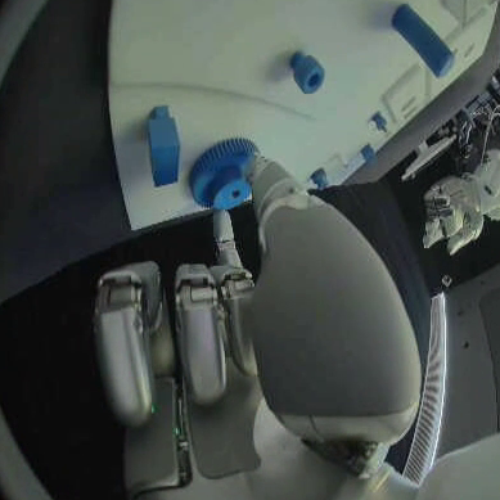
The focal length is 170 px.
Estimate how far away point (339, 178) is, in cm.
33.9
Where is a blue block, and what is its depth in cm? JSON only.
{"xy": [162, 147], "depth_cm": 6.0}
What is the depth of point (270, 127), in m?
0.123
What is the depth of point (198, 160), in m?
0.111
